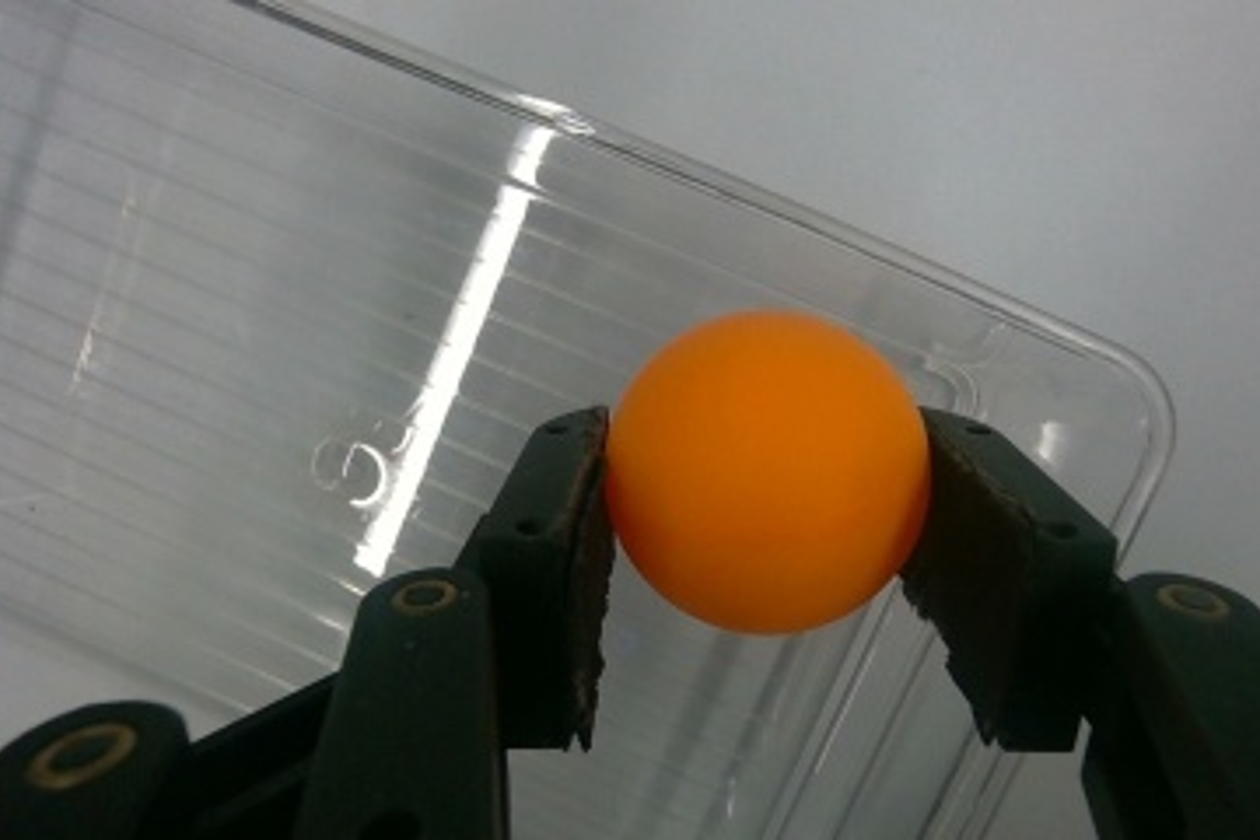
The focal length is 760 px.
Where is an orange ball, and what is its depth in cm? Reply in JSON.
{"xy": [768, 449], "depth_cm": 7.4}
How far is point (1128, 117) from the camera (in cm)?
16.5
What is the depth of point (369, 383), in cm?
18.4
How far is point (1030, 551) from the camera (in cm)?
6.3
